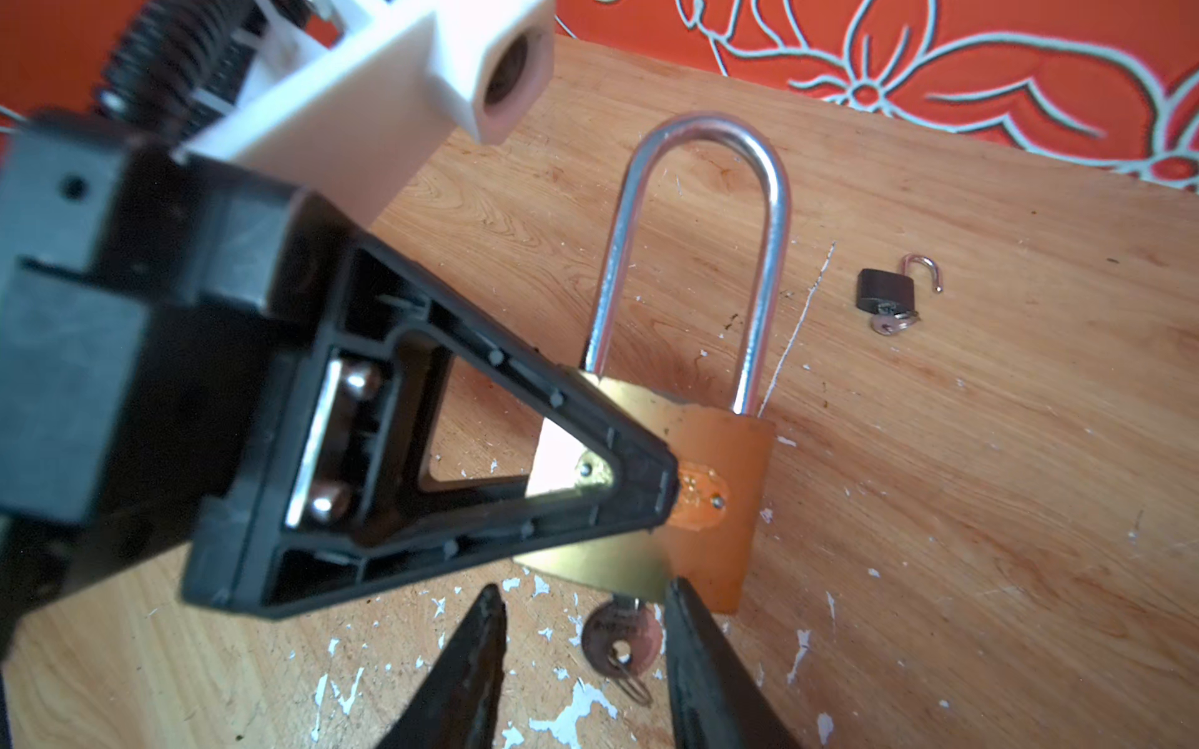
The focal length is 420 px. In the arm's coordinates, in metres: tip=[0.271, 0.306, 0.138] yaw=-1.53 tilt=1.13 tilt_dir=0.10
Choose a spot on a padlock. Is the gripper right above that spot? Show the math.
Padlock: at (720, 494)
Spot straight below the gripper: (580, 601)
Error right in the image: about 0.034 m
Error up in the image: about 0.020 m
Image right, in the arm's axes = (cos(yaw), sin(yaw)) = (cos(-1.53), sin(-1.53)) = (0.041, -0.999)
Image up, in the arm's axes = (-sin(yaw), cos(yaw)) = (0.999, 0.041)
Move = error right * image right + error up * image up = 0.034 * (0.041, -0.999) + 0.020 * (0.999, 0.041) = (0.021, -0.033) m
Target = tip + move = (0.271, 0.306) + (0.021, -0.033) = (0.292, 0.273) m
Length of the move = sqrt(0.021^2 + (-0.033)^2) = 0.039 m
Lined up (within 0.02 m)? 0.039 >= 0.02, so no
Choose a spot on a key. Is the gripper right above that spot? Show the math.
Key: at (622, 638)
Spot straight below the gripper: (580, 601)
Error right in the image: about 0.008 m
Error up in the image: about -0.005 m
Image right, in the arm's axes = (cos(yaw), sin(yaw)) = (cos(-1.53), sin(-1.53)) = (0.041, -0.999)
Image up, in the arm's axes = (-sin(yaw), cos(yaw)) = (0.999, 0.041)
Move = error right * image right + error up * image up = 0.008 * (0.041, -0.999) + (-0.005) * (0.999, 0.041) = (-0.005, -0.008) m
Target = tip + move = (0.271, 0.306) + (-0.005, -0.008) = (0.266, 0.298) m
Length of the move = sqrt((-0.005)^2 + (-0.008)^2) = 0.009 m
Lined up (within 0.02 m)? 0.009 < 0.02, so yes
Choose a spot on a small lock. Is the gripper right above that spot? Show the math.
Small lock: at (885, 292)
Spot straight below the gripper: (580, 601)
Error right in the image: about 0.188 m
Error up in the image: about 0.183 m
Image right, in the arm's axes = (cos(yaw), sin(yaw)) = (cos(-1.53), sin(-1.53)) = (0.041, -0.999)
Image up, in the arm's axes = (-sin(yaw), cos(yaw)) = (0.999, 0.041)
Move = error right * image right + error up * image up = 0.188 * (0.041, -0.999) + 0.183 * (0.999, 0.041) = (0.191, -0.180) m
Target = tip + move = (0.271, 0.306) + (0.191, -0.180) = (0.462, 0.126) m
Length of the move = sqrt(0.191^2 + (-0.180)^2) = 0.262 m
Lined up (within 0.02 m)? 0.262 >= 0.02, so no
